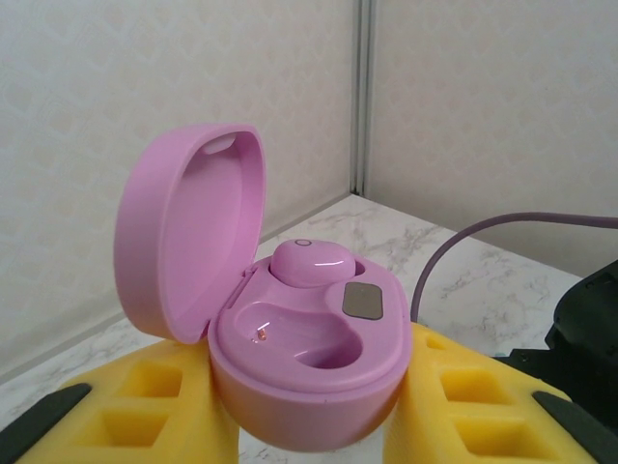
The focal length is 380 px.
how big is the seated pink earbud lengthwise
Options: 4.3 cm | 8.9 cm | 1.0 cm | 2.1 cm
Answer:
2.1 cm
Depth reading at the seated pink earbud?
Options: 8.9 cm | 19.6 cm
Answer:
8.9 cm
